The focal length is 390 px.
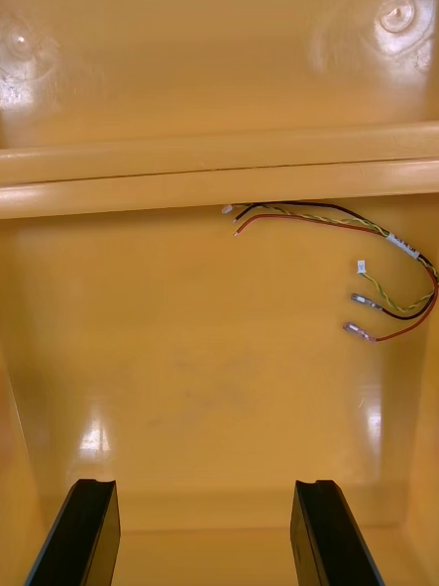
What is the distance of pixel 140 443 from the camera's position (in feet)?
0.970

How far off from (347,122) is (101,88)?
0.143 meters

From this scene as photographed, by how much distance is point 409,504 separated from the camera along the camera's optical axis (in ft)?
1.026

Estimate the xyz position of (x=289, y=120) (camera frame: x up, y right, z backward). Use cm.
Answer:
(10.0, 4.1, -23.0)

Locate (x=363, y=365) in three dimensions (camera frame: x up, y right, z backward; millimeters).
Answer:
(-51, 102, -279)

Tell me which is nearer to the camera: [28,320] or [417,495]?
[28,320]

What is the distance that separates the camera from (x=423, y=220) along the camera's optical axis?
0.250 meters

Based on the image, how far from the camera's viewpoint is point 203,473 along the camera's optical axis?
304 millimetres

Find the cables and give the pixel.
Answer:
[403, 246]

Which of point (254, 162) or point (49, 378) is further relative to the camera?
point (49, 378)

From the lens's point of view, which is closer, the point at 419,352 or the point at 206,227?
the point at 206,227

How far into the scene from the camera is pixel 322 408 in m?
0.289

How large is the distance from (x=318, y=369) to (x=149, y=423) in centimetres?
13.1

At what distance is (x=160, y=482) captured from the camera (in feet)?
1.005

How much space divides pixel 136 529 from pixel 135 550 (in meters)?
0.016

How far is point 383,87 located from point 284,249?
10.6 cm

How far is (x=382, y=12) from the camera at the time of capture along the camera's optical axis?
0.708 ft

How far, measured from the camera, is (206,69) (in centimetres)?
22.1
